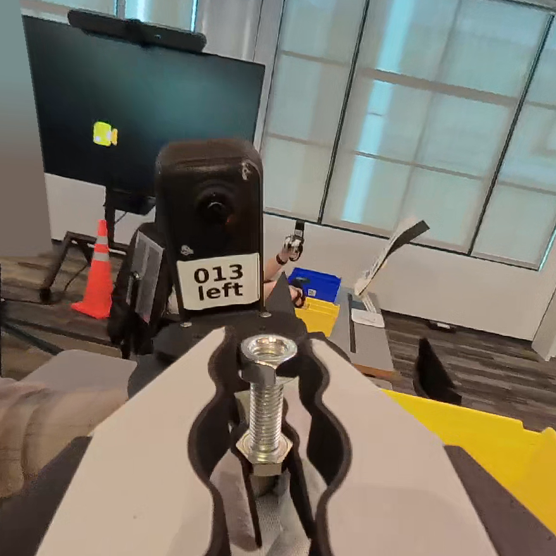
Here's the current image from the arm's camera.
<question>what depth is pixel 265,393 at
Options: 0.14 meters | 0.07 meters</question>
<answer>0.14 meters</answer>
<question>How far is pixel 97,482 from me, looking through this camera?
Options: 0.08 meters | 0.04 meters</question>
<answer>0.08 meters</answer>
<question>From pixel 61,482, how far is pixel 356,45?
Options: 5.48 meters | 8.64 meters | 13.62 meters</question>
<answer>5.48 meters</answer>
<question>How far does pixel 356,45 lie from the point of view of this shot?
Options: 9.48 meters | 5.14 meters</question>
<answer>5.14 meters</answer>
